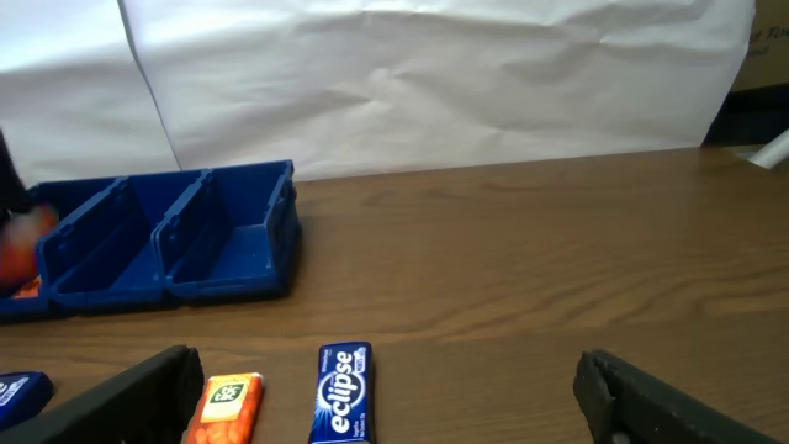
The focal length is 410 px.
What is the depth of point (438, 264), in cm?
41.0
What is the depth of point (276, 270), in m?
0.36
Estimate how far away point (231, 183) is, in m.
0.47
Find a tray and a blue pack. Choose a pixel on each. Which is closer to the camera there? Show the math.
Tray: pixel (171, 241), depth ≈ 35.8 cm
Blue pack: pixel (340, 392), depth ≈ 25.9 cm
Depths: 25.9 < 35.8
Answer: blue pack
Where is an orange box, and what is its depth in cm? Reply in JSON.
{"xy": [228, 403], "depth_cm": 26.6}
